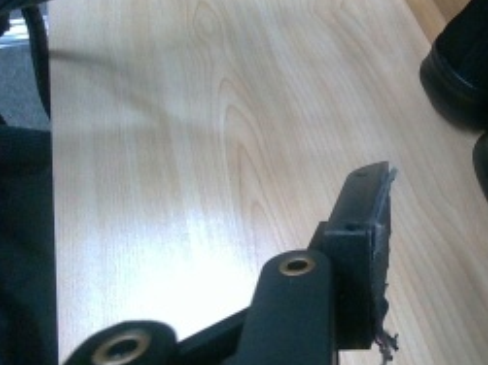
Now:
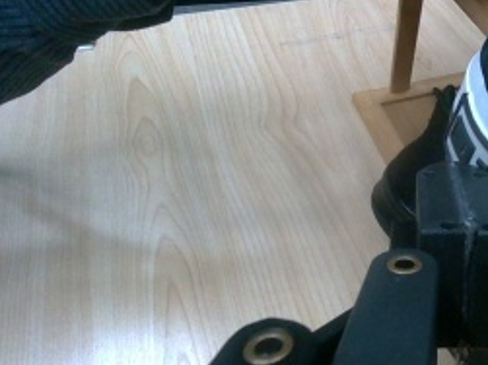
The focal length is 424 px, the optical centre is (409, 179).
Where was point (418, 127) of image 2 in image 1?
[463, 10]
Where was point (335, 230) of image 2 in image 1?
[384, 103]
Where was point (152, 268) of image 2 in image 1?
[223, 132]
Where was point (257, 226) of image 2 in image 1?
[313, 98]
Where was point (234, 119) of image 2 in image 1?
[284, 3]
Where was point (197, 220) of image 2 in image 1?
[258, 92]
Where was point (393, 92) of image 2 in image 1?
out of view
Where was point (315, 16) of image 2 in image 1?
out of view
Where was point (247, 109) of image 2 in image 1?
out of view
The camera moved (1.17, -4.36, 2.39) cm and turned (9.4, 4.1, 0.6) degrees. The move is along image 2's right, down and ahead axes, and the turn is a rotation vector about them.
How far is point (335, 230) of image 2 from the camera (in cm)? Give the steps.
Match in image 1: (384, 103)
Lens distortion: small
With the camera's turn undone = (384, 103) rotated by (-9.4, -4.1, -0.6) degrees = (354, 174)
Parallax in y = 174 - 230 = -56 px
Pixels from centre = 174 - 179 = -5 px
Depth = (focal length × move down - pixels from centre × move ahead) / parallax = (424 × (-4.36) - (-5) × 2.39) / (-56) = (-1848.64 - (-11.95)) / (-56) = -1836.69 / (-56) = 32.8 cm
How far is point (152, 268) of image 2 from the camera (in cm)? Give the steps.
Match in image 1: (223, 132)
Lens distortion: small
With the camera's turn undone = (223, 132) rotated by (-9.4, -4.1, -0.6) degrees = (186, 204)
Parallax in y = 204 - 268 = -64 px
Pixels from centre = 204 - 179 = 25 px
Depth = (focal length × move down - pixels from centre × move ahead) / parallax = (424 × (-4.36) - 25 × 2.39) / (-64) = (-1848.64 - 59.75) / (-64) = -1908.39 / (-64) = 29.8 cm
